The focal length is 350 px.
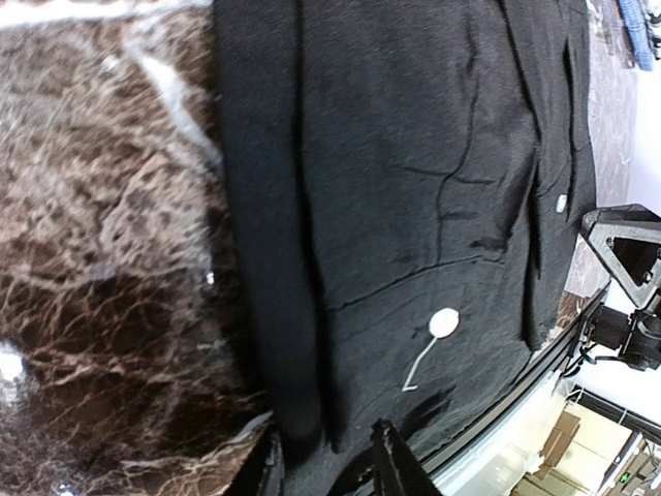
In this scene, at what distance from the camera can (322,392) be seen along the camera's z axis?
0.326ft

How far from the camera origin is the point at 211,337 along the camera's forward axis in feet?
0.269

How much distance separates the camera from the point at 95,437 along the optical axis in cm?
6.9

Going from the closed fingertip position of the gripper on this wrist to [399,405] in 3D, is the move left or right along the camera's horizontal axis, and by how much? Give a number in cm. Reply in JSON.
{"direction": "right", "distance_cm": 2.8}

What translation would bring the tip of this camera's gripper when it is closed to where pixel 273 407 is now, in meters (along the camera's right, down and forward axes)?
(-0.016, -0.008, 0.003)

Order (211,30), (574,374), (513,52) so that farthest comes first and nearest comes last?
(574,374) > (513,52) > (211,30)

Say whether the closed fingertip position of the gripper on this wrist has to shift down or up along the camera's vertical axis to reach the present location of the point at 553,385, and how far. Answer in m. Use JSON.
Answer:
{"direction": "down", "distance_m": 0.138}

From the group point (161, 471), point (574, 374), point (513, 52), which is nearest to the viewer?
point (161, 471)

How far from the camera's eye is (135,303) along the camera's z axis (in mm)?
69

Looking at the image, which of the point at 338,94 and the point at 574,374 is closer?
the point at 338,94

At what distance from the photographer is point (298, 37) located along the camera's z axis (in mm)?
68

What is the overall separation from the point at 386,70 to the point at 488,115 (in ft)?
0.173

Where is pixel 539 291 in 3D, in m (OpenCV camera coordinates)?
(0.131, 0.026, 0.184)

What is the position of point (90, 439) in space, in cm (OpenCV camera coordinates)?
(-5.9, 4.8, 6.8)

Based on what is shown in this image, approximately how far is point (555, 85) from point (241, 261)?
0.586 feet

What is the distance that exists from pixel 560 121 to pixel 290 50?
16.6cm

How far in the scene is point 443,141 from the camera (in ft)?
0.325

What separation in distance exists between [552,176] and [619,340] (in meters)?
0.455

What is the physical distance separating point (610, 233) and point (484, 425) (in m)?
0.179

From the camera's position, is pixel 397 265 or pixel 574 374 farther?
pixel 574 374

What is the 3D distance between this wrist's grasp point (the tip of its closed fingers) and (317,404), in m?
0.011

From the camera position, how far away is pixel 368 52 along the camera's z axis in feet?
0.254

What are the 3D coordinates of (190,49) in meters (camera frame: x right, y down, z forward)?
(-0.026, -0.040, 0.061)

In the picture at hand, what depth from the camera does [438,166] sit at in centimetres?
10.0

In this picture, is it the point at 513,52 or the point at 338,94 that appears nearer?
the point at 338,94

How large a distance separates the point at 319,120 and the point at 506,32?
0.337ft

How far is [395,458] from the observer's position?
0.070 m
